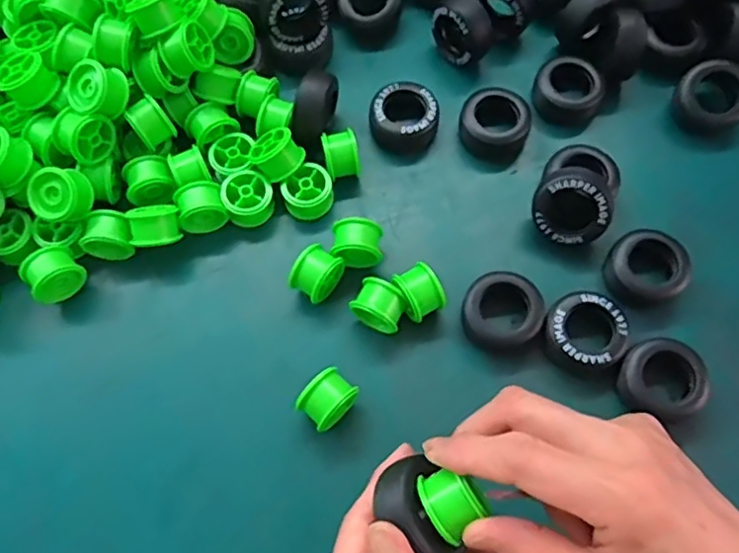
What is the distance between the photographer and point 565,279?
41.3 cm

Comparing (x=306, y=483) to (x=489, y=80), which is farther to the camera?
(x=489, y=80)

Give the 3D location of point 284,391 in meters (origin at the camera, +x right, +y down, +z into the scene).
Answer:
(-0.053, 0.072, 0.387)

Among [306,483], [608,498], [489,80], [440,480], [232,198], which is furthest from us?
[489,80]

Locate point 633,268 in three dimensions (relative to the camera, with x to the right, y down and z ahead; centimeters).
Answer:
(17.4, -0.6, 40.8)

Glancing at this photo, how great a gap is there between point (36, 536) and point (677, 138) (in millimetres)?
497

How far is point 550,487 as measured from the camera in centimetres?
24.3

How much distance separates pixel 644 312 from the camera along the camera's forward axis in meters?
0.41

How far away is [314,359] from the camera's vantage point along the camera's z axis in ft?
1.29

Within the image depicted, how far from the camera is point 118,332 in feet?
1.34

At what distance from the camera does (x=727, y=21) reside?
1.431ft

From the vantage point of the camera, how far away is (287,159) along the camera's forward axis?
0.42 meters

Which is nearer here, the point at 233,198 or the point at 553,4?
the point at 233,198

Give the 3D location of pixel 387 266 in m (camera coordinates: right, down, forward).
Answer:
(0.012, -0.007, 0.419)

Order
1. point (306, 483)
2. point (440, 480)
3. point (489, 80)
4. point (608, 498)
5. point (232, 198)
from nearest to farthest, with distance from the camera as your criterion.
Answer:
point (608, 498) < point (440, 480) < point (306, 483) < point (232, 198) < point (489, 80)

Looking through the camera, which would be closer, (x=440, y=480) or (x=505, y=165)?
(x=440, y=480)

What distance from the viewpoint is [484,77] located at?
0.48 metres

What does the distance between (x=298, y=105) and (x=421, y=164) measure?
0.319ft

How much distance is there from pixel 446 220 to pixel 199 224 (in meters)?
0.17

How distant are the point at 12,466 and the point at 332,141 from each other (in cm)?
28.4

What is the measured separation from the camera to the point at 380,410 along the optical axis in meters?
0.38

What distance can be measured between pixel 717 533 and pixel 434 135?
0.31 metres

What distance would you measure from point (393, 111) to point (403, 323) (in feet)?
0.53
